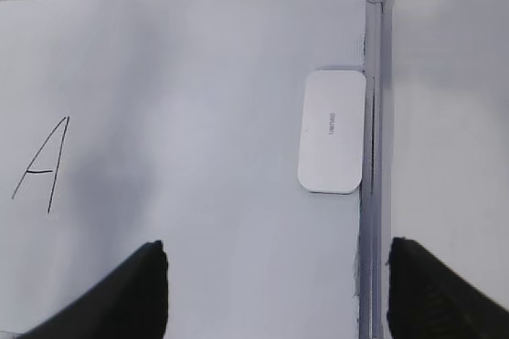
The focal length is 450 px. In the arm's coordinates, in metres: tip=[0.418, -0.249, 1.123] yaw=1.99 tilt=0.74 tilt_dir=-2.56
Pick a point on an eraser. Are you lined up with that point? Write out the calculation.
Eraser: at (333, 131)
Spot straight below the gripper: (322, 301)
Offset right in the image ≈ 0.020 m
Offset up in the image ≈ 0.160 m
Image right, in the arm's axes = (cos(yaw), sin(yaw)) = (cos(1.99), sin(1.99)) = (-0.407, 0.913)
Image up, in the arm's axes = (-sin(yaw), cos(yaw)) = (-0.913, -0.407)
Move = offset right × image right + offset up × image up = 0.020 × (-0.407, 0.913) + 0.160 × (-0.913, -0.407) = (-0.154, -0.047) m
New position = tip + move = (0.418, -0.249) + (-0.154, -0.047) = (0.264, -0.296) m
Distance to move = √((-0.154)² + (-0.047)²) = 0.161 m
Lined up (within 0.02 m)? 0.161 ≥ 0.02, so no
